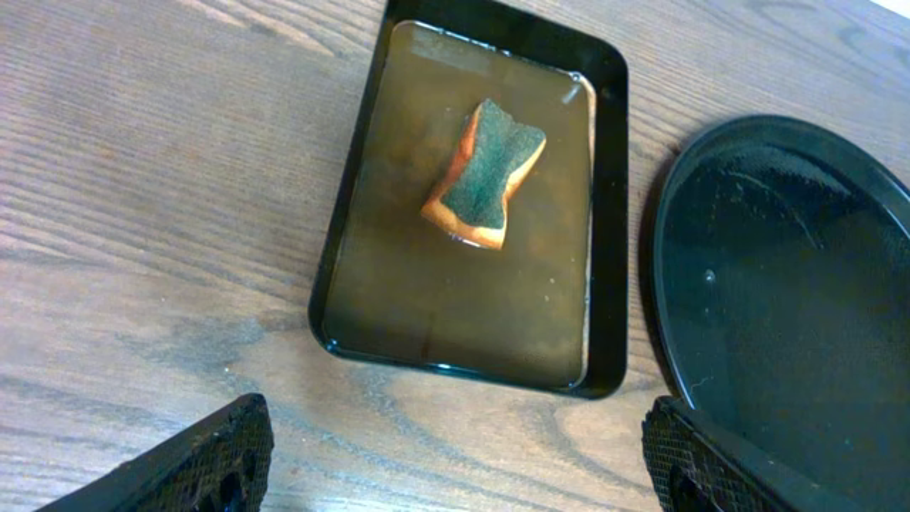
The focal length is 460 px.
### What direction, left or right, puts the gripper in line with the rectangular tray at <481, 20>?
Pretty sure it's right.

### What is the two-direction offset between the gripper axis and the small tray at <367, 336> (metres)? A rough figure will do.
The gripper should go 0.05 m to the left and 0.09 m down.

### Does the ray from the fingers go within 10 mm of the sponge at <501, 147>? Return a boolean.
False

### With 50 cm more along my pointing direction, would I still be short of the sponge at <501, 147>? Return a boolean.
False

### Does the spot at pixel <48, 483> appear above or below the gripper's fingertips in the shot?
The spot at pixel <48, 483> appears below the gripper's fingertips in the shot.

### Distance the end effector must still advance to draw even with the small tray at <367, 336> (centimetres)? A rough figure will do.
15 cm more.

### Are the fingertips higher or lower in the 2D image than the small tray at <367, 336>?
In the 2D image, the fingertips appear lower than the small tray at <367, 336>.

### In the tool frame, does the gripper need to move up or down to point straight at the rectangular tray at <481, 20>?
Go up.

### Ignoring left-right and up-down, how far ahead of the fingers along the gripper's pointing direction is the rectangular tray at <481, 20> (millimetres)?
315 mm ahead.

